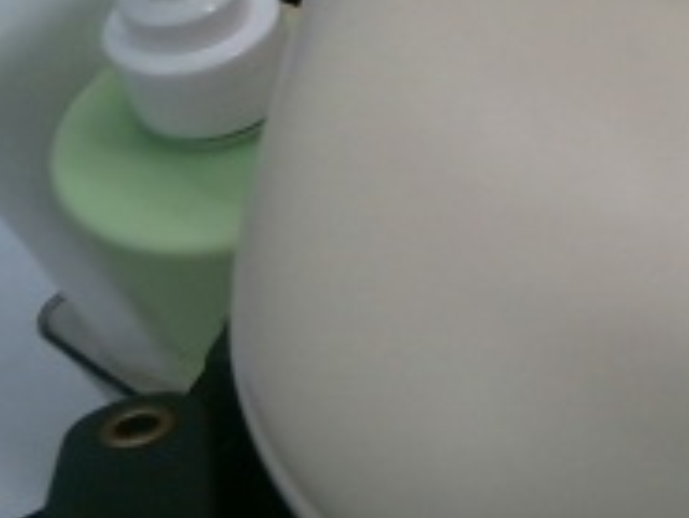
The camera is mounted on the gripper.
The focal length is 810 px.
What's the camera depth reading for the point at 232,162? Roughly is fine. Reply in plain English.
Its depth is about 18 centimetres.
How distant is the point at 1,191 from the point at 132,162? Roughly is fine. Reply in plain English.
6 centimetres or so.
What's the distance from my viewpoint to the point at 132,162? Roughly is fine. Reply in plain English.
The depth is 19 centimetres.
